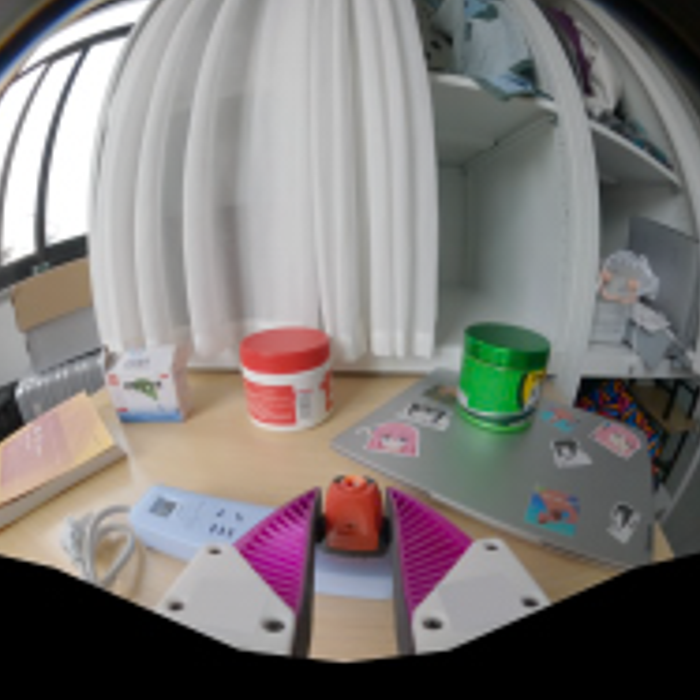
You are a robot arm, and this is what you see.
- farther one between the surface at (477, 166) and the surface at (144, 312): surface at (477, 166)
- the surface at (102, 379) vs the surface at (548, 507) farther: surface at (102, 379)
- which nearer the surface at (350, 95) vs the surface at (454, 368): surface at (350, 95)
- estimated depth of the surface at (136, 432) (millimeters): 319
